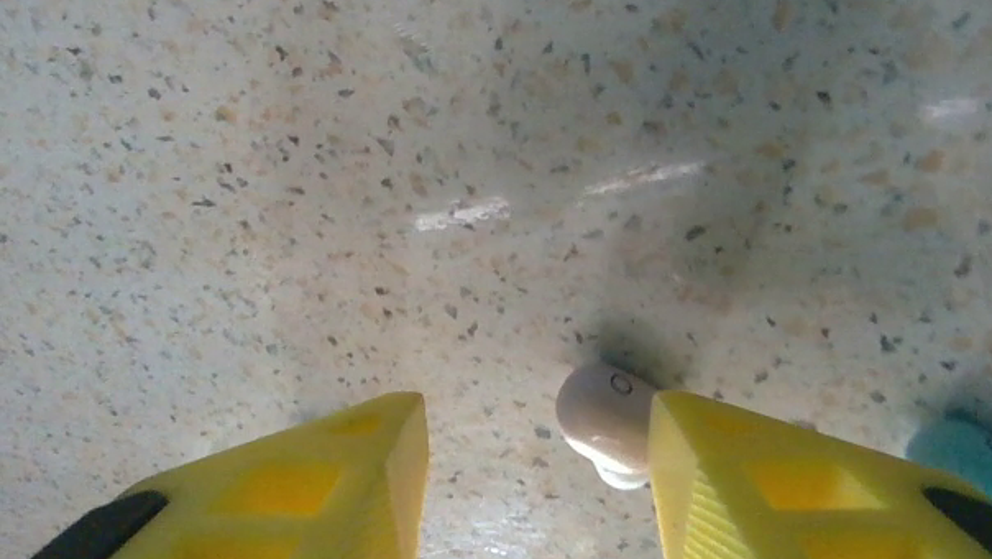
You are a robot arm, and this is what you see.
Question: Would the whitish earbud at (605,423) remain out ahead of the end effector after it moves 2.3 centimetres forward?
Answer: No.

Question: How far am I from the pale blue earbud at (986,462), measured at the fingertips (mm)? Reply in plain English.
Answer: Measured from the fingertips, the pale blue earbud at (986,462) is 68 millimetres away.

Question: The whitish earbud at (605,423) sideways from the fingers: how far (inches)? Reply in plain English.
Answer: The side-to-side move that centers the gripper on the whitish earbud at (605,423) is 0.4 inches right.

